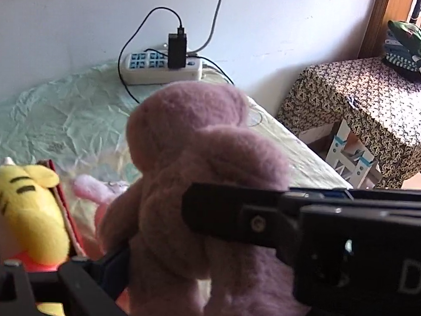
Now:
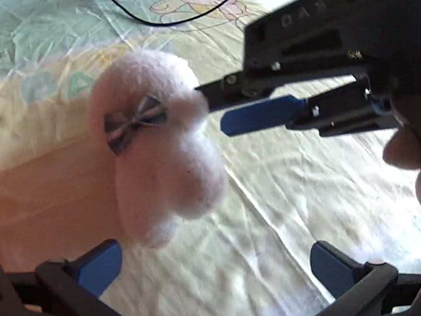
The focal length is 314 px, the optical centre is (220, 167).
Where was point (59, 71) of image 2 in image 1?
[115, 163]
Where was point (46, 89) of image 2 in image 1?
[110, 177]
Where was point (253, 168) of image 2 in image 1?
hidden
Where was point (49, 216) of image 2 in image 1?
hidden
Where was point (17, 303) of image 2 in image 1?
on the gripper
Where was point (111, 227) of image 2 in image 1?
hidden
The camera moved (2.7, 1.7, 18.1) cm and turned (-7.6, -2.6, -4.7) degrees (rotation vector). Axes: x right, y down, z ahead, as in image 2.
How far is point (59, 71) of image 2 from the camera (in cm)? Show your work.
In image 1: (115, 163)
Lens distortion: too large to triangulate
Depth by eye ≈ 27.2 cm
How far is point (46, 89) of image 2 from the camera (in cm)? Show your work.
In image 1: (110, 177)
Lens distortion: too large to triangulate
Depth by eye ≈ 25.5 cm
